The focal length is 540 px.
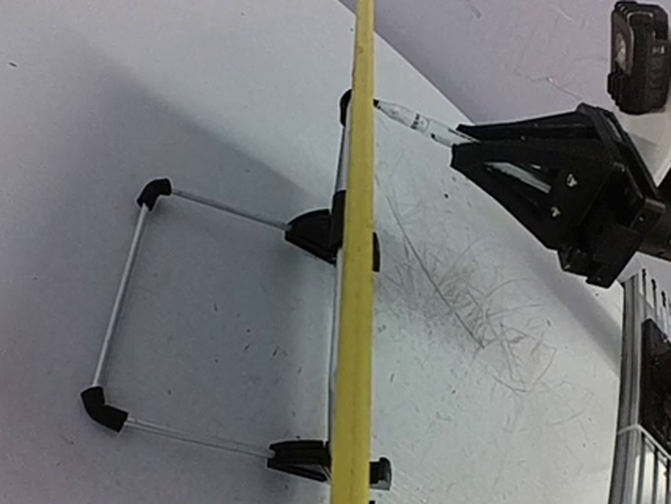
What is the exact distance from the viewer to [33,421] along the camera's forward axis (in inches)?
8.51

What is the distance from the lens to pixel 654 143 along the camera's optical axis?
0.778 feet

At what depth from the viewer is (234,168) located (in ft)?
1.258

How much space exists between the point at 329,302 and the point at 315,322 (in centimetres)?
2.2

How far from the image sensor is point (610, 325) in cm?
59.3

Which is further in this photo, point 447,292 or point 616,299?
point 616,299

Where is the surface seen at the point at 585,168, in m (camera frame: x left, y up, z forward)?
(-0.129, 0.044, 0.254)

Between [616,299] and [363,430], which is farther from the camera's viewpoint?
[616,299]

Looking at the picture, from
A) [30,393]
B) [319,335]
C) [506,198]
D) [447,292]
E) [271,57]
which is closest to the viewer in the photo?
[30,393]

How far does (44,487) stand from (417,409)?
24.0 centimetres

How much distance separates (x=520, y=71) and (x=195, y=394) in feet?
1.869

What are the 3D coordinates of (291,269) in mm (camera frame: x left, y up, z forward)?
(30, -12, 360)

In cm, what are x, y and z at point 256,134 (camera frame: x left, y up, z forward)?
(6.3, 9.4, 41.9)

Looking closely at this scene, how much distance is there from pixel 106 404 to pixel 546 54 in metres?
0.623

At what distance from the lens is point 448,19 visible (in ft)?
2.113

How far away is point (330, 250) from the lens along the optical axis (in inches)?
14.64

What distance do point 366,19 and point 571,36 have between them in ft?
1.773

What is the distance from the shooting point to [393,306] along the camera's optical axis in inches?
15.50

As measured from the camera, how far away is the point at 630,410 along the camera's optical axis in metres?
0.497

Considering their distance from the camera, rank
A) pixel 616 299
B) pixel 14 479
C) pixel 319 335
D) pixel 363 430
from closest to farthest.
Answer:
1. pixel 363 430
2. pixel 14 479
3. pixel 319 335
4. pixel 616 299

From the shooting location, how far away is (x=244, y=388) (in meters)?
0.291
